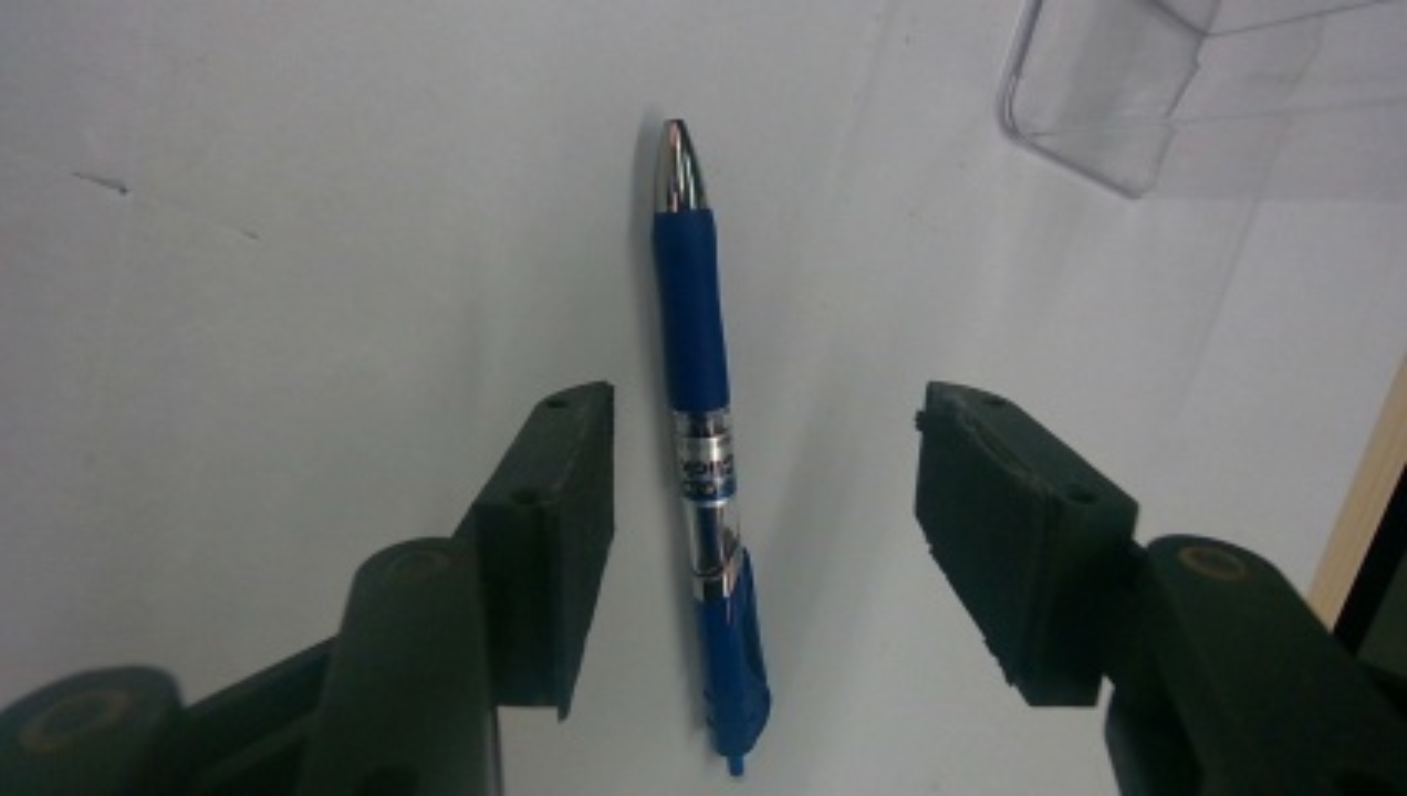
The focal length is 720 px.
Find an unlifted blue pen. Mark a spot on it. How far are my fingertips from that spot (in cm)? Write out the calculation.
Where the fingertips would meet: pixel (759, 438), depth ≈ 11.2 cm
Unlifted blue pen: pixel (701, 426), depth ≈ 14.0 cm
Ahead = object depth - fingertip depth = 14.0 - 11.2 = 2.8 cm
Right of the fingertips ≈ -0.9 cm
Down from the fingertips ≈ -0.1 cm
Distance = √(ahead² + right² + down²) = √(2.8² + (-0.9)² + (-0.1)²) = 2.9 cm
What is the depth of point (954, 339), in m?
0.174
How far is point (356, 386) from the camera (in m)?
0.123
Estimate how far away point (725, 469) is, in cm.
14.3
